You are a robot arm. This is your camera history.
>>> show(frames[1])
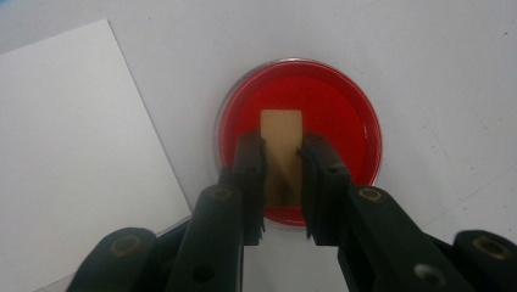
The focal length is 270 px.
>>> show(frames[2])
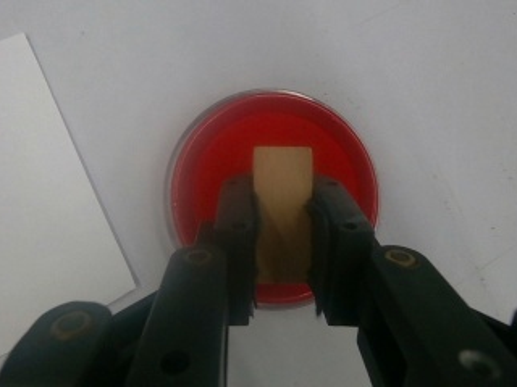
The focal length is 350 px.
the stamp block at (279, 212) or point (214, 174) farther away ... Point (214, 174).
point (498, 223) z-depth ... 15.8 cm.
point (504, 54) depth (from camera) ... 16.7 cm.
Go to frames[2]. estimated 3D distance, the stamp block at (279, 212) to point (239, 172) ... 3.5 cm.
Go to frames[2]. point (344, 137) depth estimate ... 13.1 cm.
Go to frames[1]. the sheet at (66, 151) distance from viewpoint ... 12.0 cm.
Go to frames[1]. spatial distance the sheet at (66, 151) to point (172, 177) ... 4.9 cm.
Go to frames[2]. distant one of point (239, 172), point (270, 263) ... Point (239, 172).
